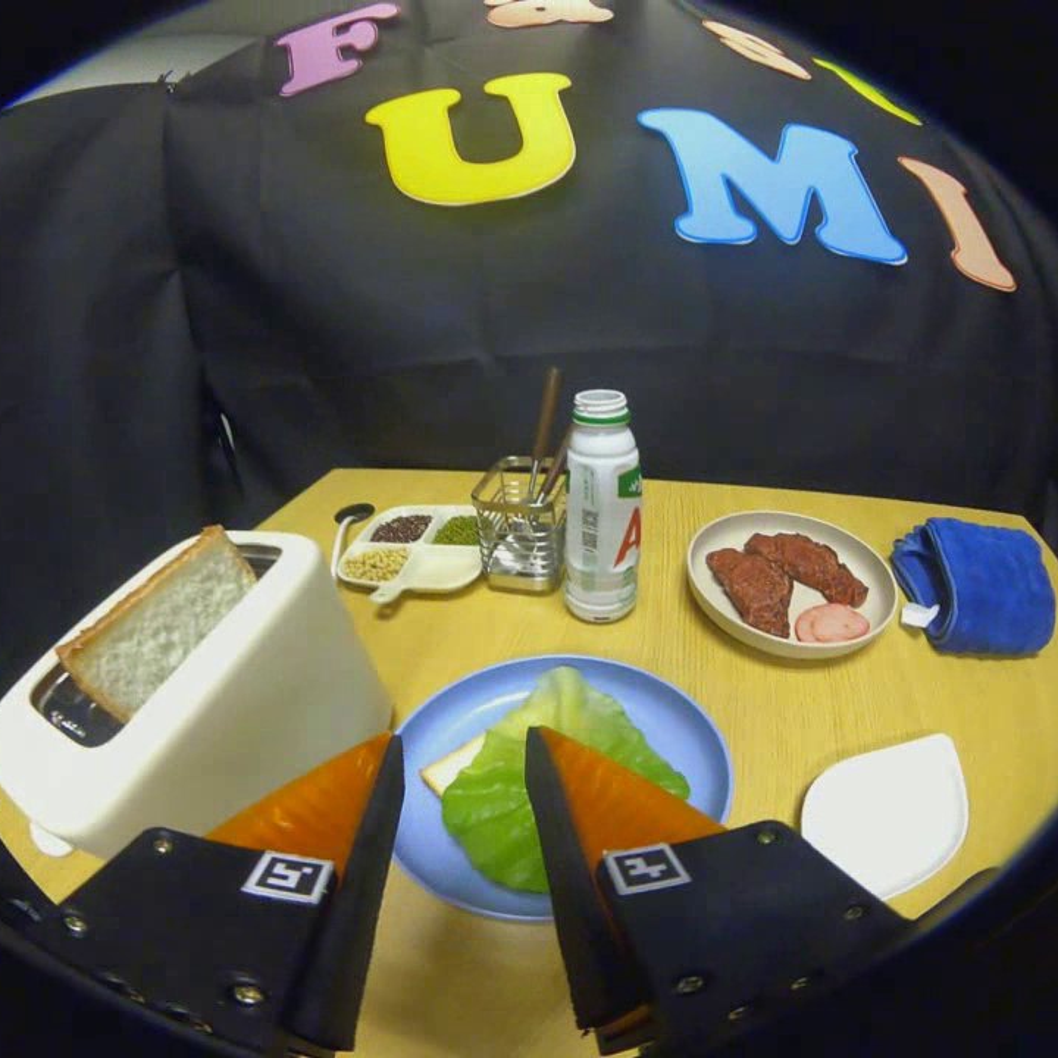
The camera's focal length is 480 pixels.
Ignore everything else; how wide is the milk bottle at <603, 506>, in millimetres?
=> about 56 millimetres
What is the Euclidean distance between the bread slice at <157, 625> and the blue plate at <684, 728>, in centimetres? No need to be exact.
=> about 30 centimetres
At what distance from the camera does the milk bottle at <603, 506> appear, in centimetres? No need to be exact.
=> about 33 centimetres
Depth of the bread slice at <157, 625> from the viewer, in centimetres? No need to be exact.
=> about 18 centimetres
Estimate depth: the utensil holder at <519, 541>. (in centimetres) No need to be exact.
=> about 43 centimetres
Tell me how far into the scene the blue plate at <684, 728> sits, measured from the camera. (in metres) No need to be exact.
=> about 0.26 metres
